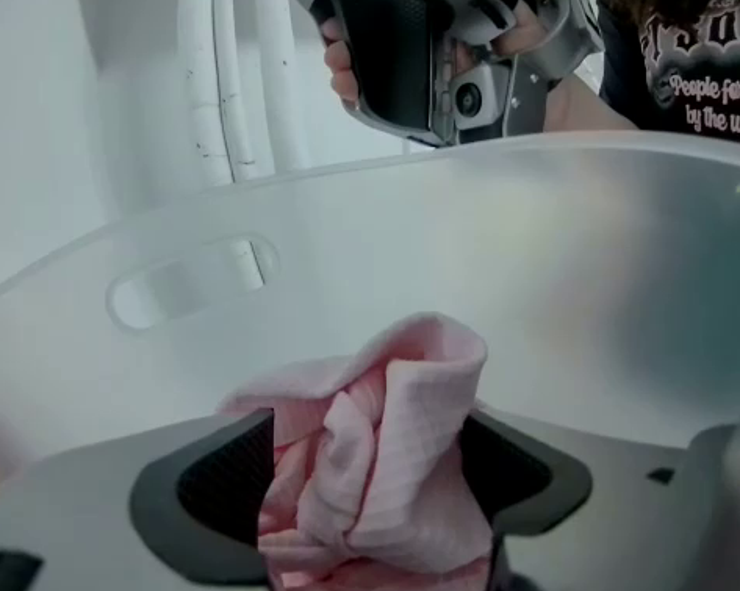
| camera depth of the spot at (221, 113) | 15.4 in |
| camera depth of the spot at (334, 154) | 28.6 in |
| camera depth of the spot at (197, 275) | 24.5 in |
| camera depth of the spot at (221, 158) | 16.7 in |
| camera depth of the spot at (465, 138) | 4.3 in |
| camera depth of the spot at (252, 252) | 22.2 in |
